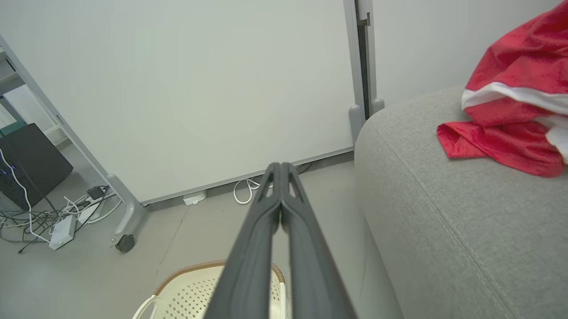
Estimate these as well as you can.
[request] From the camera, how far is pixel (x=351, y=138) in cm? Return JSON.
[reply] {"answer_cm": 79.8}
[request] Can you estimate how far pixel (x=104, y=243) is from pixel (x=278, y=105) in cm? Return JSON.
[reply] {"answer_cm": 92.2}
[request] How far apart are pixel (x=351, y=138) and pixel (x=399, y=164) in real space, point to point in cm? Return JSON.
[reply] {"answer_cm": 49.3}
[request] Now find how far pixel (x=153, y=220) is from pixel (x=474, y=26). I need it in cm. Return JSON.
[reply] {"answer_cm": 133.2}
[request] In this image, is pixel (x=399, y=164) over 50cm away from the camera? Return JSON.
[reply] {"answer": false}
[request] Let me know the depth of pixel (x=278, y=105). I need it in cm. Return JSON.
[reply] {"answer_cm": 71.6}
